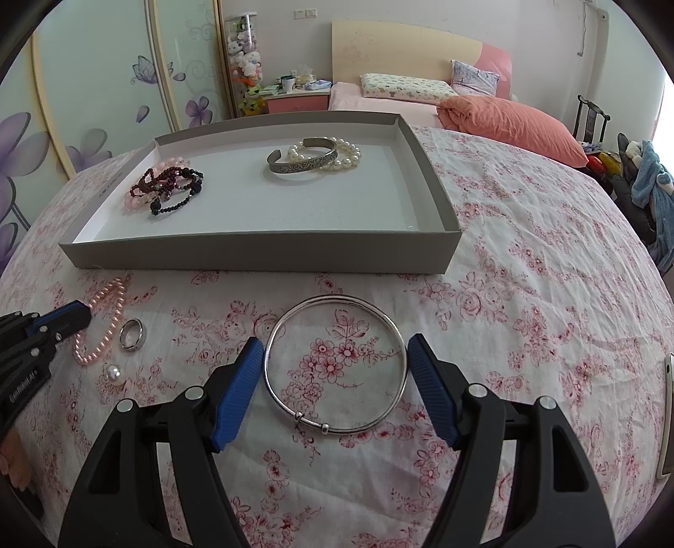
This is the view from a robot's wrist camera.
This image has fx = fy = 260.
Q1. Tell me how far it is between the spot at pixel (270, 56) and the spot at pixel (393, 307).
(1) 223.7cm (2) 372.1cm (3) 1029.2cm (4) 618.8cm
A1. (1) 223.7cm

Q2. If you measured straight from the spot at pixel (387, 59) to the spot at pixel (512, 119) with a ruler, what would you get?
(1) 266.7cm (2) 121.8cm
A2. (2) 121.8cm

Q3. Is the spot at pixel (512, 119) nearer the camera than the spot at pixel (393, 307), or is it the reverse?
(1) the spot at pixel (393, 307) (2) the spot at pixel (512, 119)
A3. (1) the spot at pixel (393, 307)

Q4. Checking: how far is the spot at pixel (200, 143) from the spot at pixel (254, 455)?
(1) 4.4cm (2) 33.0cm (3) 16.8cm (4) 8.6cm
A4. (2) 33.0cm

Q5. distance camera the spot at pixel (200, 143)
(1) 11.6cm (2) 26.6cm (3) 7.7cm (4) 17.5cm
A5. (2) 26.6cm

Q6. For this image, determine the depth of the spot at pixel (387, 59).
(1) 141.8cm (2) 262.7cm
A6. (1) 141.8cm

